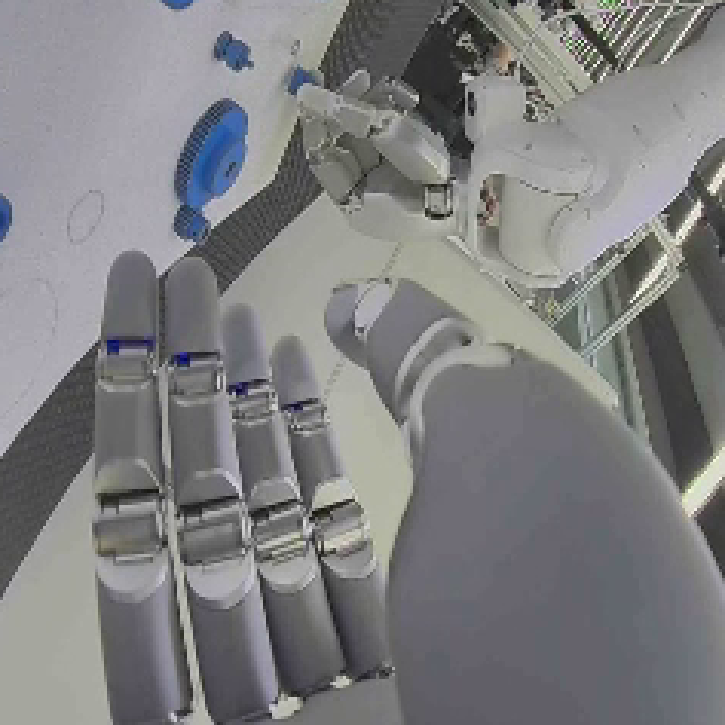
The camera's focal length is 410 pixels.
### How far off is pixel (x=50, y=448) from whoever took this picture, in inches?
10.2 in, roughly.

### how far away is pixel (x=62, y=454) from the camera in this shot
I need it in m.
Maybe 0.282 m.

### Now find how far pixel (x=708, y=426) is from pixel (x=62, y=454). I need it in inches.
103.1 in

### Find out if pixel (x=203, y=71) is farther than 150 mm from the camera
yes

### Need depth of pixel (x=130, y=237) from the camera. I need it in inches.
9.3 in, roughly.

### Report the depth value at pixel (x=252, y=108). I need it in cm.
29.9 cm.

